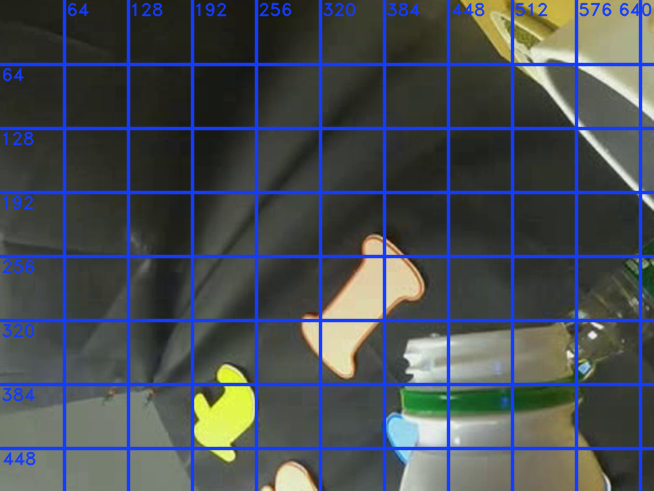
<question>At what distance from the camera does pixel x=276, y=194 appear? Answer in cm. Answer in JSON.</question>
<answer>{"result_cm": 115.6}</answer>
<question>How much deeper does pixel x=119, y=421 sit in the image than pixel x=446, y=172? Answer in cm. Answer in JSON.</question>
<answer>{"result_cm": 68.4}</answer>
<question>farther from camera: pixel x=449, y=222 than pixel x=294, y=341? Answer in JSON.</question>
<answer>{"result": false}</answer>
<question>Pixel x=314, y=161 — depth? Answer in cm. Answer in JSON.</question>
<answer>{"result_cm": 109.9}</answer>
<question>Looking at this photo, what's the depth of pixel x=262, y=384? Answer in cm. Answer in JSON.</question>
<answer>{"result_cm": 114.9}</answer>
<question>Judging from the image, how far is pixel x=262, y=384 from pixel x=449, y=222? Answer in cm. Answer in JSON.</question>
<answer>{"result_cm": 56.4}</answer>
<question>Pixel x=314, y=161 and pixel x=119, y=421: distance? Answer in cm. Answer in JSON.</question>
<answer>{"result_cm": 115.4}</answer>
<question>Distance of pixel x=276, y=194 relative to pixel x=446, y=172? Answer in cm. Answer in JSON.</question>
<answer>{"result_cm": 37.6}</answer>
